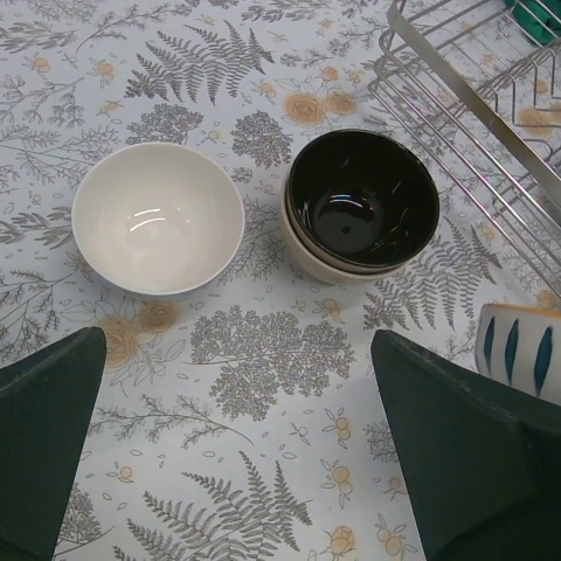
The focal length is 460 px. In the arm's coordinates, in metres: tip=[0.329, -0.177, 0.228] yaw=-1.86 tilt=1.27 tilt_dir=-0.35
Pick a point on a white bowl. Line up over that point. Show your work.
White bowl: pixel (156, 209)
Going straight down, the gripper lands at: (188, 414)
Error right in the image ~ -0.035 m
Error up in the image ~ 0.150 m
Image right, in the arm's axes = (cos(yaw), sin(yaw)) = (cos(-1.86), sin(-1.86)) = (-0.285, -0.958)
Image up, in the arm's axes = (-sin(yaw), cos(yaw)) = (0.958, -0.285)
Move = error right * image right + error up * image up = -0.035 * (-0.285, -0.958) + 0.150 * (0.958, -0.285) = (0.154, -0.009) m
Target = tip + move = (0.329, -0.177) + (0.154, -0.009) = (0.483, -0.186) m
Distance to move = sqrt(0.154**2 + (-0.009)**2) = 0.154 m
Lined up before moving (within 0.02 m)? 0.154 >= 0.02, so no
